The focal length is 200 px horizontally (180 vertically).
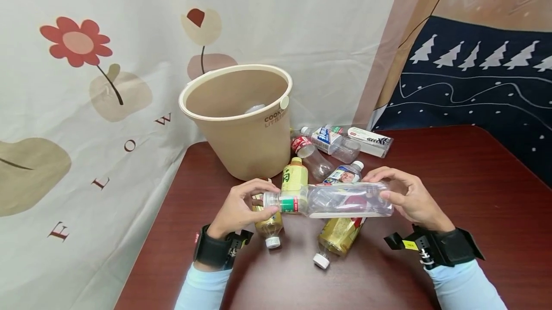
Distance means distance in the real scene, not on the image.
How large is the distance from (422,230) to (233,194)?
317 millimetres

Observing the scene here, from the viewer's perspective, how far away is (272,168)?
22.38 inches

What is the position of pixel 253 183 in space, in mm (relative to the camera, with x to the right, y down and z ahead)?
(-38, 56, 345)

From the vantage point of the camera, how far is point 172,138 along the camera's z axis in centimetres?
64.8

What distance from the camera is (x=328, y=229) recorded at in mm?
426

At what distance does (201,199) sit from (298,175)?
0.956ft

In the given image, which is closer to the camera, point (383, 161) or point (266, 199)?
point (266, 199)

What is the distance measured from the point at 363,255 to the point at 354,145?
1.034 feet

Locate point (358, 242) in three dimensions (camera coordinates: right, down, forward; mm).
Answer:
(188, 224, 457)

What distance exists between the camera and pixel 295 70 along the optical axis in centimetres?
53.2

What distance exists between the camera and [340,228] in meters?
0.416

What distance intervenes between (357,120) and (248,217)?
0.526 m

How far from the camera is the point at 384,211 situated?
338mm

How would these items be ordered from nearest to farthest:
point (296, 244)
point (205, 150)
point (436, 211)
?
point (436, 211), point (296, 244), point (205, 150)

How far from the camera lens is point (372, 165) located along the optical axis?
601 mm

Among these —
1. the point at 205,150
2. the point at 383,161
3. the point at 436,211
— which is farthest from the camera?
the point at 205,150

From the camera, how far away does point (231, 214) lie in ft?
1.080

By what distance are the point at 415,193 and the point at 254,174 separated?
36.7 cm

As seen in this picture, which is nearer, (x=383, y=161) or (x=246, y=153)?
(x=246, y=153)

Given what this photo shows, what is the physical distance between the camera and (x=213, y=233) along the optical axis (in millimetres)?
334

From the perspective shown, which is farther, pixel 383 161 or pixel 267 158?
pixel 383 161

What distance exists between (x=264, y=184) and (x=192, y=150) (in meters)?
0.497

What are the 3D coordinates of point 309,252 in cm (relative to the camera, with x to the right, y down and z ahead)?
(7.6, 24.4, 45.2)
